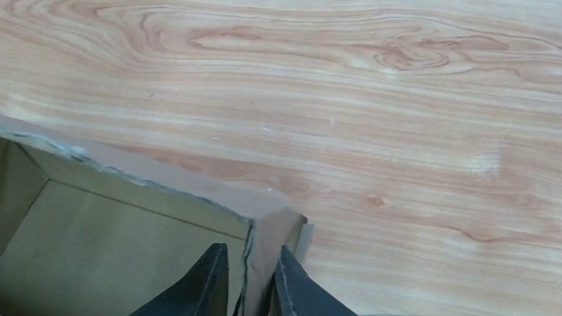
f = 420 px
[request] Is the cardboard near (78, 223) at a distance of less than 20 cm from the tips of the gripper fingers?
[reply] yes
